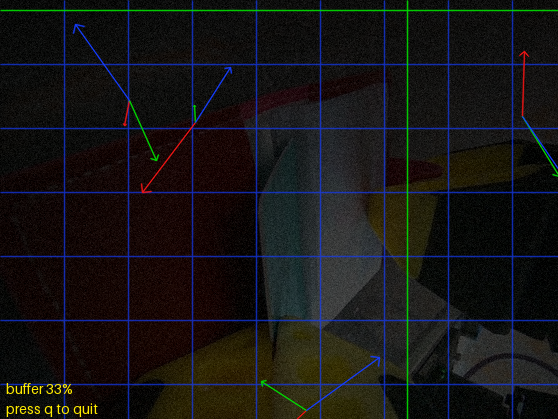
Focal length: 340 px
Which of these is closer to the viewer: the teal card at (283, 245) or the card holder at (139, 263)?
The card holder.
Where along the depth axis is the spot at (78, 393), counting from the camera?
~6.5 cm.
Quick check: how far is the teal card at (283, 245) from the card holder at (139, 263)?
~4.3 cm.
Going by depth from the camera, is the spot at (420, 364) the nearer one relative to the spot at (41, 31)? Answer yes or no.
No.
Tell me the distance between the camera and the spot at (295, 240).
~11.6 cm.
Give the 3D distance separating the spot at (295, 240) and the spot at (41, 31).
~8.5 cm.
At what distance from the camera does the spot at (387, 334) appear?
~24.2 cm.
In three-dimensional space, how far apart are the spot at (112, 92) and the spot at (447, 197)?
~10.7 cm.
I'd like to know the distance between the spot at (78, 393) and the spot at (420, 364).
~34.5 cm.
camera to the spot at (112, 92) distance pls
~7.3 cm.
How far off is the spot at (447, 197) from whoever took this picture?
~11.8 cm.
